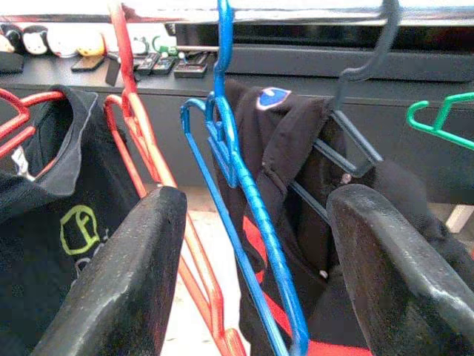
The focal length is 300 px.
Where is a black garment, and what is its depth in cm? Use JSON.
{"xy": [58, 216], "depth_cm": 31.3}
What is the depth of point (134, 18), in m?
0.21
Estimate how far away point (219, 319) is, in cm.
17.2
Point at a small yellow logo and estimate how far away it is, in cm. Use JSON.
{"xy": [83, 213], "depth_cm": 34.0}
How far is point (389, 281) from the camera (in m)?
0.07
